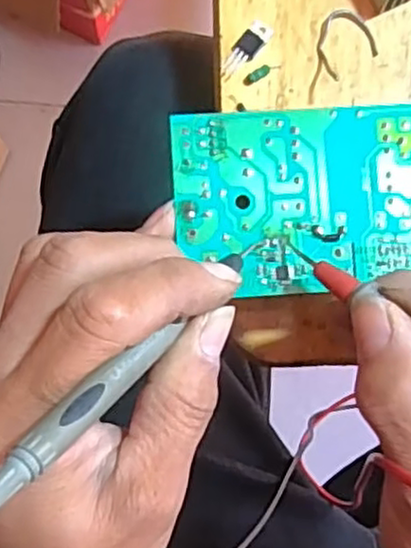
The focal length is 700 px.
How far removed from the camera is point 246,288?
26.5 centimetres

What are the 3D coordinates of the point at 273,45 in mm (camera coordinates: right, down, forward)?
(31, -102, 316)

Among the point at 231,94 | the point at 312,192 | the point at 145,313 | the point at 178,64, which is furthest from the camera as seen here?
the point at 178,64

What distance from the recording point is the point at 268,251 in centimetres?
26.4

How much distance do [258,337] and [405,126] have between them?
106 millimetres

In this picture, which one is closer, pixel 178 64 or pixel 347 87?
pixel 347 87

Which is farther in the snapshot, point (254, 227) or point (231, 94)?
point (231, 94)

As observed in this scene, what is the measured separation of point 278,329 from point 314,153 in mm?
79

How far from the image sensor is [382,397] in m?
0.209

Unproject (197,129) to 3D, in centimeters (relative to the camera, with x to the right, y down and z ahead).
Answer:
(-0.3, -5.5, 27.1)

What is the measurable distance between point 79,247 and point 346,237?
105 mm

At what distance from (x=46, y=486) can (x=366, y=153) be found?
6.54 inches

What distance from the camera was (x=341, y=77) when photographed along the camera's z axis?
315 millimetres

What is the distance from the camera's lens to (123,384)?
0.198 meters

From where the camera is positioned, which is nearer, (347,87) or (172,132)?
(172,132)

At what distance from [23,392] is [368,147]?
0.157 meters

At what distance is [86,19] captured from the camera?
0.829 metres

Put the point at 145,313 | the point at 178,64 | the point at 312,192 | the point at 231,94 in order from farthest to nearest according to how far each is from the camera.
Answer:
the point at 178,64 → the point at 231,94 → the point at 312,192 → the point at 145,313

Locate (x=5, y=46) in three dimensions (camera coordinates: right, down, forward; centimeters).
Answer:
(-24.6, -28.0, 89.4)

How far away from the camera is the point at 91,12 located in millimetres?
818

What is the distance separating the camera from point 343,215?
0.265m

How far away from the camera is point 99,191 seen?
0.355 m

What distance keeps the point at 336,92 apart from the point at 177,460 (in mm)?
184
